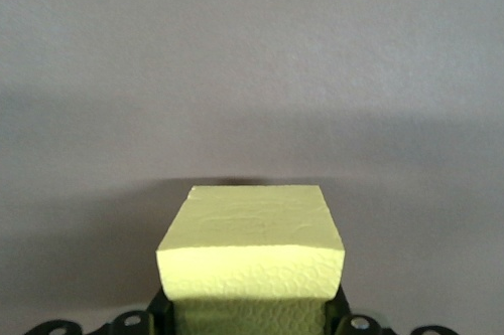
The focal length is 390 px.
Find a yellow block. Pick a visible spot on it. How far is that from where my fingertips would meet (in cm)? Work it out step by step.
Where the fingertips would meet: at (254, 299), depth ≈ 16.4 cm
Yellow block: at (250, 256), depth ≈ 12.3 cm
Forward = object depth − fingertip depth = 12.3 − 16.4 = -4.1 cm
Right of the fingertips ≈ 0.1 cm
Down from the fingertips ≈ -3.0 cm
Straight-line distance = √(forward² + right² + down²) = √((-4.1)² + 0.1² + (-3.0)²) = 5.1 cm
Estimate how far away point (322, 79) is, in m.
0.222
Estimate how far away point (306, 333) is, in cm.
13.1
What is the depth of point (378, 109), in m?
0.233
